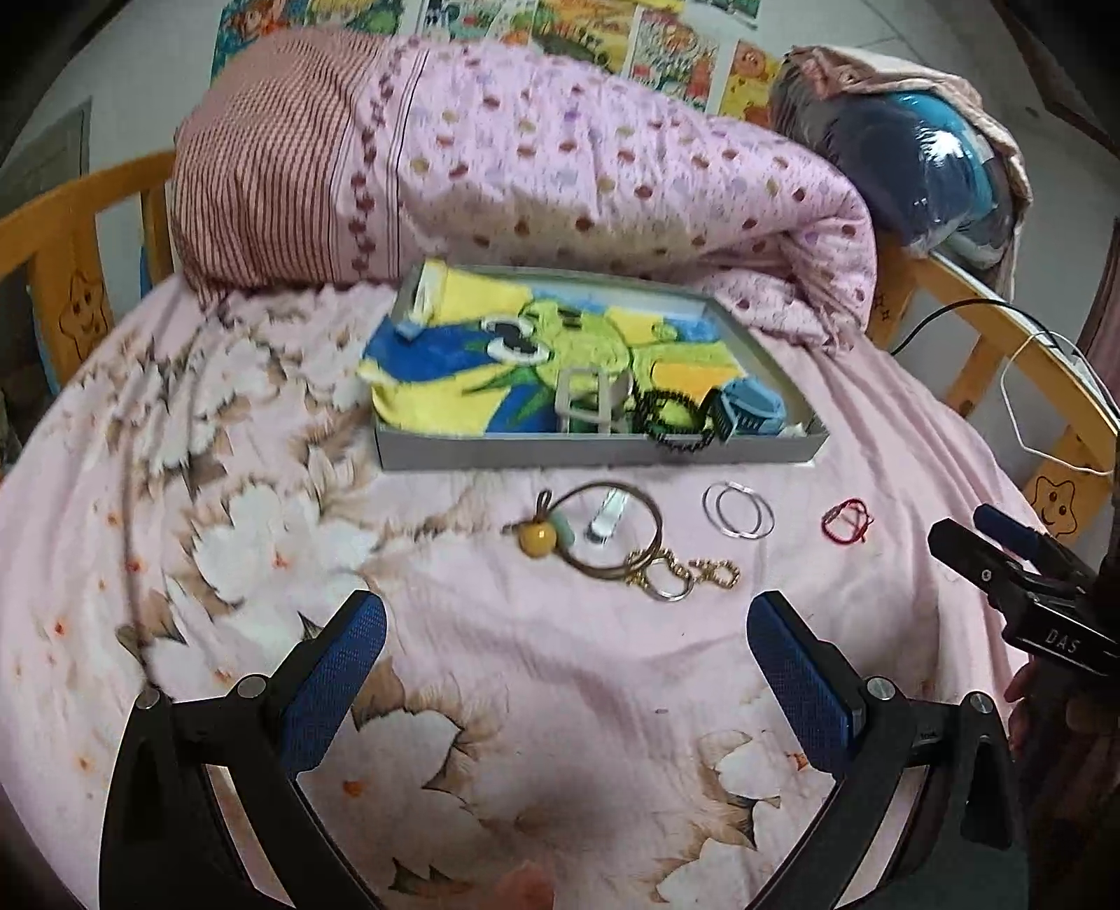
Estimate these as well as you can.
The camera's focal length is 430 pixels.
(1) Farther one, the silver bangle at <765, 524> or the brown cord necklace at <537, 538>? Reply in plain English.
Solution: That would be the silver bangle.
